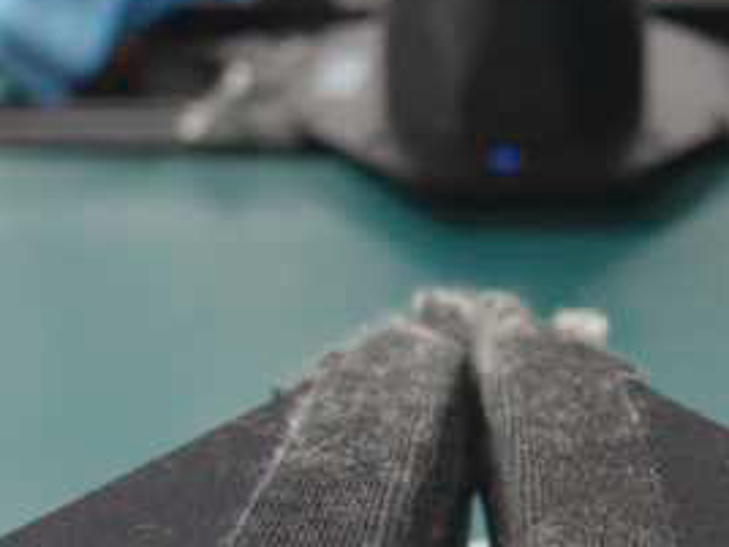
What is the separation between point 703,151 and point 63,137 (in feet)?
0.993

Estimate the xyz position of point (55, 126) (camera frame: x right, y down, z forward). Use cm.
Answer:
(-14.7, -7.0, 86.0)

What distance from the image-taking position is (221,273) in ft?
2.448

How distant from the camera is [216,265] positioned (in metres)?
0.751

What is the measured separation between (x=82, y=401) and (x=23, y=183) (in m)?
0.185

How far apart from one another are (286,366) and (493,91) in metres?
0.186

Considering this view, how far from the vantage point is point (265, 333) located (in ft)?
2.312

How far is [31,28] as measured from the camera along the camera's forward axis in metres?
0.878

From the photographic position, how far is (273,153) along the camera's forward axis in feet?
2.764

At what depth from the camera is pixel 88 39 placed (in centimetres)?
88.7

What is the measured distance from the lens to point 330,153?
2.761 feet

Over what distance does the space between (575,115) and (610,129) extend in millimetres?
19

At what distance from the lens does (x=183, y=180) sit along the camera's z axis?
82.0 cm

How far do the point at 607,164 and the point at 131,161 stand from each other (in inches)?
8.78

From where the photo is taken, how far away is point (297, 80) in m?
0.900

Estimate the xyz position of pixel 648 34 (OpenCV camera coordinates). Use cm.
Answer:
(14.7, -12.5, 91.2)

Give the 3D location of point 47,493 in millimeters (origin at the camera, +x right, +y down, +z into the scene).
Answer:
(-109, 76, 618)

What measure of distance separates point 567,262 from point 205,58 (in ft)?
0.914
